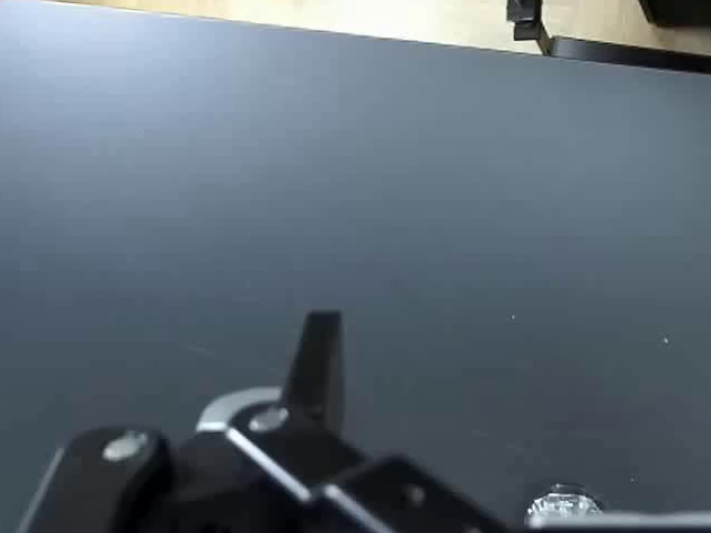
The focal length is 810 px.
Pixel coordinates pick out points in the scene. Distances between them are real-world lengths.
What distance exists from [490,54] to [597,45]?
592 millimetres

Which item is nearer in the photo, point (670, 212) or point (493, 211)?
point (670, 212)

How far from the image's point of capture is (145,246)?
76.5cm

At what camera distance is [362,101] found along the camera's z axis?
2.278 ft

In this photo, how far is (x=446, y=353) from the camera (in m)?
0.682

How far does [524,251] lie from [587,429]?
0.153m

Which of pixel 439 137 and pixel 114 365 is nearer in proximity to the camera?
pixel 439 137

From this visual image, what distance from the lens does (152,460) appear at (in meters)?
0.108

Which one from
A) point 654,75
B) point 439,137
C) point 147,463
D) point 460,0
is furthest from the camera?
point 460,0

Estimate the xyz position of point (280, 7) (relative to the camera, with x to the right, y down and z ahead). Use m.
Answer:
(-0.156, -0.545, 1.705)

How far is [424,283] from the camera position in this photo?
0.685 metres

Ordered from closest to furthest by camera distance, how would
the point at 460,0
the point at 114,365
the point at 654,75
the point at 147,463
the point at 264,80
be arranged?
the point at 147,463, the point at 654,75, the point at 264,80, the point at 114,365, the point at 460,0

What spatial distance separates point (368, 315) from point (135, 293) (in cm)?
22.7

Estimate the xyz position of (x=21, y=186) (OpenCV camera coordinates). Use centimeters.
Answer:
(-31.9, -7.8, 80.3)

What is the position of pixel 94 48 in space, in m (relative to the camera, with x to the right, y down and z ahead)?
(-0.242, -0.204, 0.771)

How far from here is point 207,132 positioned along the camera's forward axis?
0.740 m

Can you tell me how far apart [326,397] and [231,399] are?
0.613 m

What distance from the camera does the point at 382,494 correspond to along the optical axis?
0.092 meters

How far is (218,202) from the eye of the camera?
0.740 m

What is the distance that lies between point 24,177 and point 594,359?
556 mm

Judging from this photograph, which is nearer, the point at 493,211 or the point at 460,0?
the point at 493,211

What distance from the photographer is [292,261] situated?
721 millimetres

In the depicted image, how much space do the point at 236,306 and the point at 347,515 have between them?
65.8 cm
